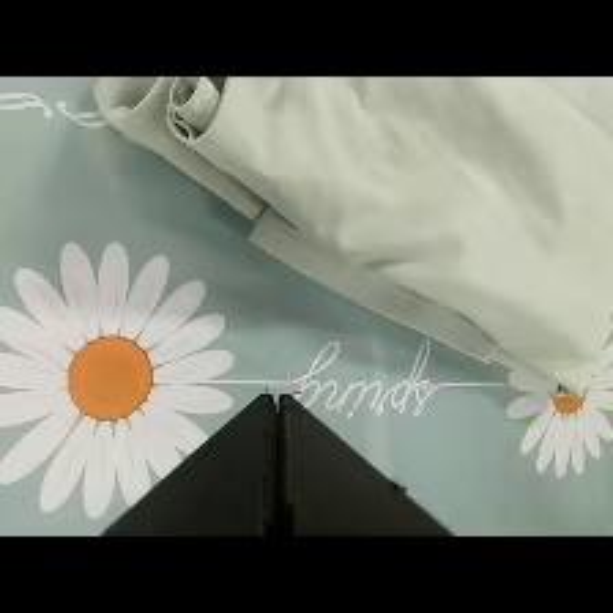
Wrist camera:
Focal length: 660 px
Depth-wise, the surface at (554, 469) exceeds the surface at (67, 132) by 167mm.
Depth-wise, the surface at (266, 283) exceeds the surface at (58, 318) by 52mm.
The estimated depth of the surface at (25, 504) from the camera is 276mm.
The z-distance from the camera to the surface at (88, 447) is 289mm.
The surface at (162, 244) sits 305mm from the camera.
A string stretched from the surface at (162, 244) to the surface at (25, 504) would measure 127mm.
